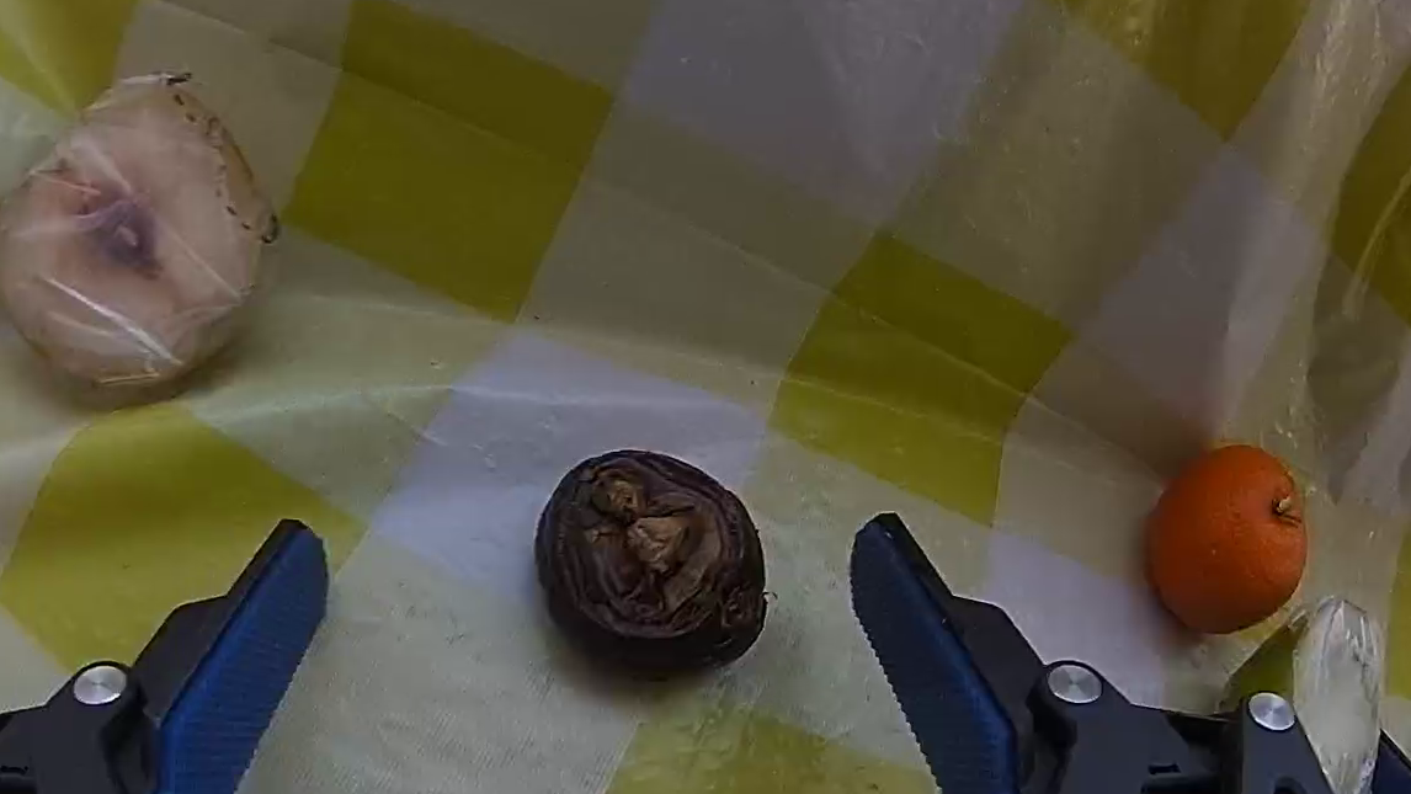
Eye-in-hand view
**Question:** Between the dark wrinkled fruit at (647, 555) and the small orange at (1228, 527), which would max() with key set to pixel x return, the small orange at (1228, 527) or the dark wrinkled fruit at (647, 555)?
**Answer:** The small orange

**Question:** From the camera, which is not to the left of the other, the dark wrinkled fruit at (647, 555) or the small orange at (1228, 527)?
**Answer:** The small orange

